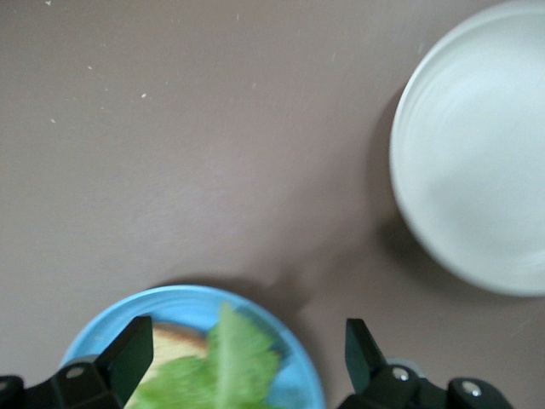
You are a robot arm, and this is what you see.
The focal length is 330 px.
Prompt: How far from the camera would you say the spot at pixel (156, 20) is (cm)? Return JSON.
Response: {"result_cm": 26.4}

Prompt: Depth reading at the spot at pixel (263, 69) (cm)? Return JSON.
Response: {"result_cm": 26.0}

Prompt: In three-dimensional space, how far apart are the spot at pixel (309, 84) and the spot at pixel (156, 20) (cm)? Return JSON.
Response: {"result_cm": 13.5}

Prompt: Tell me the distance from the viewpoint to the spot at pixel (290, 225). Use cm. Return JSON.
Response: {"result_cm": 26.2}

Prompt: Need depth of the spot at pixel (309, 84) from the camera. Use cm. Return JSON.
Response: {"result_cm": 25.9}

Prompt: Give me the range from the camera to the spot at pixel (486, 92). Use cm. Return JSON.
Response: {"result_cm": 24.7}

Prompt: camera to the spot at pixel (282, 204) distance pls
Use cm. Return JSON.
Response: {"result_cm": 26.2}

